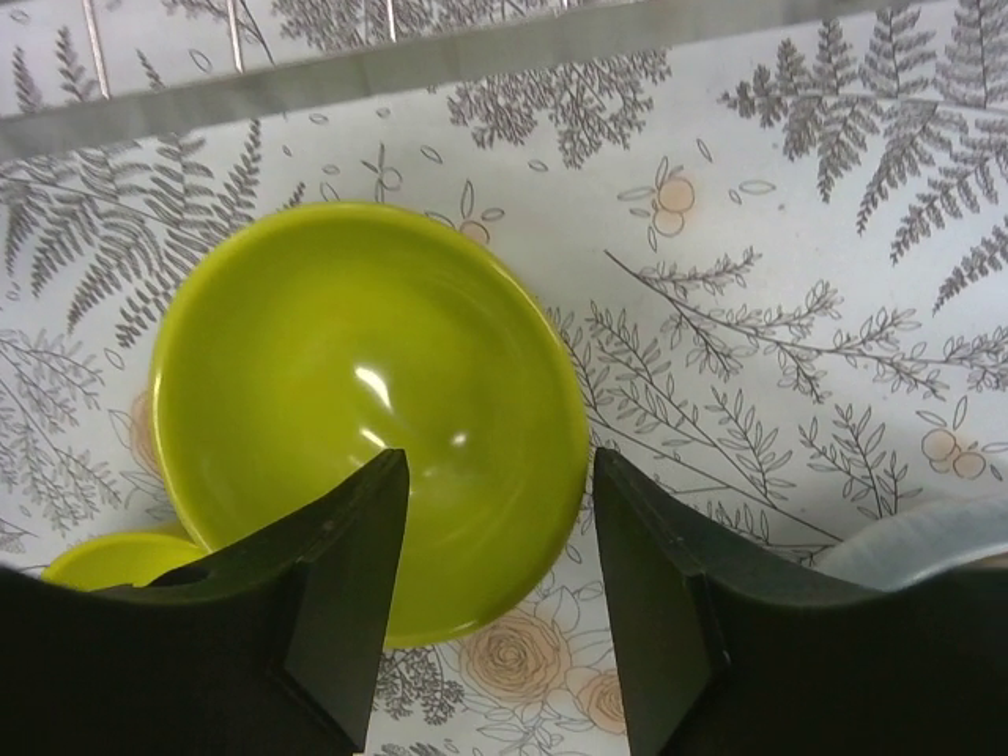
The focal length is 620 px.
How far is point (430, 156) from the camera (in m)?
0.187
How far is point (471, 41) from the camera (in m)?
0.178
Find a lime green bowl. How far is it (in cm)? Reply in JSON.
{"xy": [344, 331], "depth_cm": 18.0}
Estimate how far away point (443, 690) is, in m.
0.230
